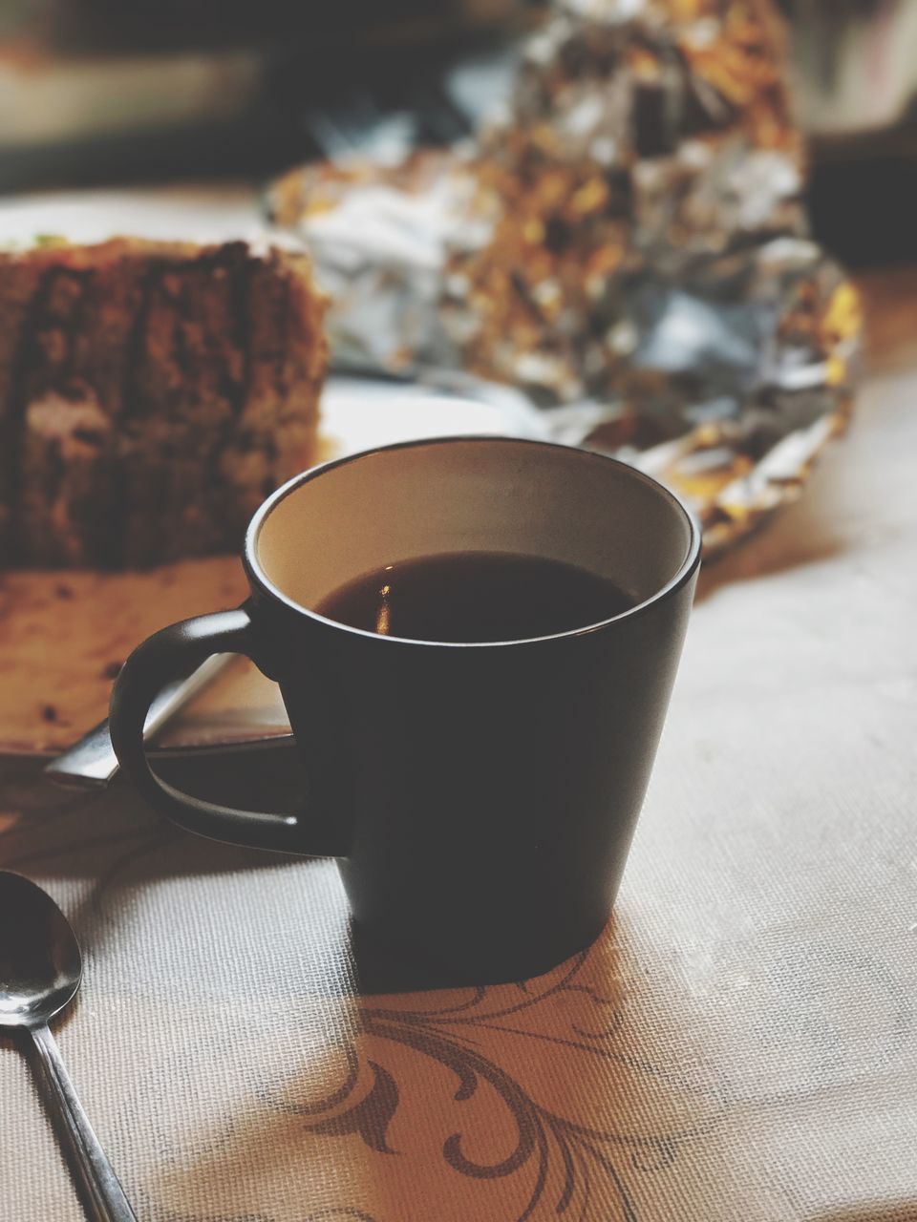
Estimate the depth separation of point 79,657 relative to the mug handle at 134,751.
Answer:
About 11.3 cm.
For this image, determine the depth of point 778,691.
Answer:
About 46.4 cm.
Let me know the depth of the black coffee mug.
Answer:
About 32.0 cm.
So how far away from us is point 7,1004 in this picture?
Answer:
About 35.9 cm.
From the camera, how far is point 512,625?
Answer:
About 36.1 cm.
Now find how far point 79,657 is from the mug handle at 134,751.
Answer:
About 11.9 cm.
